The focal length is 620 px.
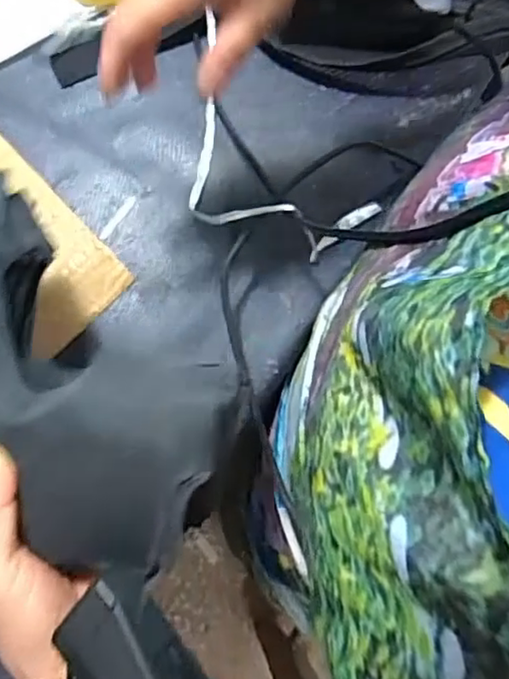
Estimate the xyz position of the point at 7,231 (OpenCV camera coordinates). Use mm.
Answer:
(-130, -59, 312)

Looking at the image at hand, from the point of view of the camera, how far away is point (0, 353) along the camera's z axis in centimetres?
29.2

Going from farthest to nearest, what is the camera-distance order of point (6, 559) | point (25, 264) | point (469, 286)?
point (25, 264) > point (6, 559) > point (469, 286)

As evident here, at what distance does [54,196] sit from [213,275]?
130 millimetres

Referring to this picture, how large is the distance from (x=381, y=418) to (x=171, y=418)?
0.096m

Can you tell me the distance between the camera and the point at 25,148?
0.436m

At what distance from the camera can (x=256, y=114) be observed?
44.7 centimetres

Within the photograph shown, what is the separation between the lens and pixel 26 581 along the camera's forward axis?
0.909 ft

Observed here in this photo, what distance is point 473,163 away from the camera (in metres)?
0.248

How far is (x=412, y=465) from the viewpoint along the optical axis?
0.209 metres

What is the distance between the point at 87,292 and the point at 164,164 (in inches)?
4.35

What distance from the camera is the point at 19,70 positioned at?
1.439 ft

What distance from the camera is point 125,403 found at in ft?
0.925

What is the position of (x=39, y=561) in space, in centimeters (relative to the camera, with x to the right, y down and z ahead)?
(-9.1, 8.6, 28.5)

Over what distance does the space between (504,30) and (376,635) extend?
0.412 m

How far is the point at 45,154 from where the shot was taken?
438 mm

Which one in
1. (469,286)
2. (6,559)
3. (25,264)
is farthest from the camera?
(25,264)

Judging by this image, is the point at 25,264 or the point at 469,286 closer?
the point at 469,286

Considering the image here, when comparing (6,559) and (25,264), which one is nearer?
(6,559)

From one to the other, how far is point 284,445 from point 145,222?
175 mm

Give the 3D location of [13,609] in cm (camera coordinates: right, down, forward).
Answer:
(-9.6, 9.9, 27.1)

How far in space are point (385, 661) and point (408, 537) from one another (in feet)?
0.126
